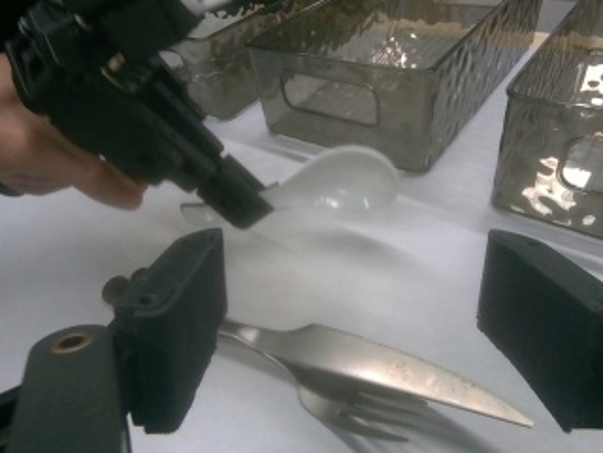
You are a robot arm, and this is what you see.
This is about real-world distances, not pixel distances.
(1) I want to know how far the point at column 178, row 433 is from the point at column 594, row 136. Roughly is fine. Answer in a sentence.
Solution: The actual distance between the point at column 178, row 433 and the point at column 594, row 136 is close to 24 centimetres.
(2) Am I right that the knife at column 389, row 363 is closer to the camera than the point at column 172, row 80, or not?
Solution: yes
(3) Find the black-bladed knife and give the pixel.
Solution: I can't answer that: there isn't a black-bladed knife in the photo.
